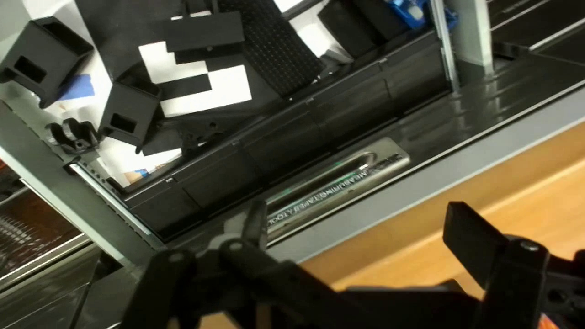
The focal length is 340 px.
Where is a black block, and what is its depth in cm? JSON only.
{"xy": [49, 51], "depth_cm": 30.7}
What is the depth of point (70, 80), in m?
0.360
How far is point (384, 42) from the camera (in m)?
0.395
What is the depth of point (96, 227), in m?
0.398
